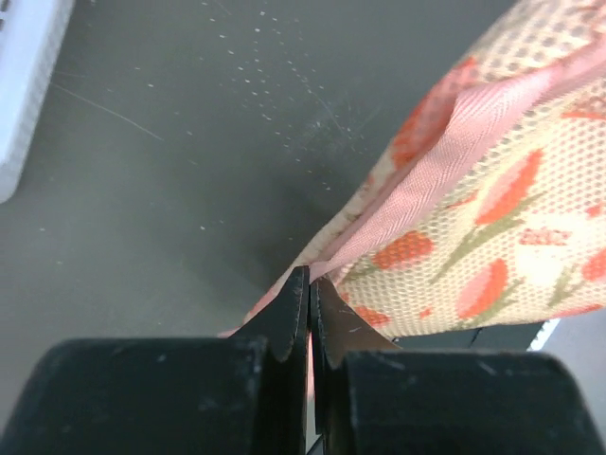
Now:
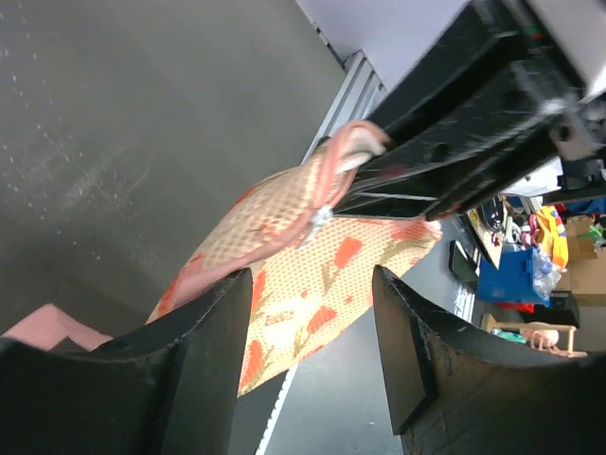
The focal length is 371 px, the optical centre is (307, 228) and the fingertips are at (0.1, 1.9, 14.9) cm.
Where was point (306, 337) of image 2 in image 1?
[577, 283]
